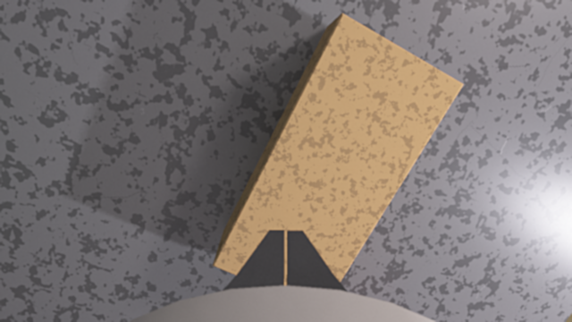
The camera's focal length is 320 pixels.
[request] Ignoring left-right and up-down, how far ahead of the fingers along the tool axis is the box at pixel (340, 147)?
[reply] 2.2 inches.
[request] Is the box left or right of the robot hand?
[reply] Right.
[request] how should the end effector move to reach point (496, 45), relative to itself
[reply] 4.8 inches to the right, then 2.9 inches up, then 4.0 inches forward.
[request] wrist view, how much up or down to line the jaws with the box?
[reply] 0.9 inches up.
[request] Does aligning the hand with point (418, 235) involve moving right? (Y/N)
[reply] Y.
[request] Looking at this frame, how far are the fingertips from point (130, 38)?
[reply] 5.8 inches.
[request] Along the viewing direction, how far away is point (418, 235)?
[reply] 8.4 inches.
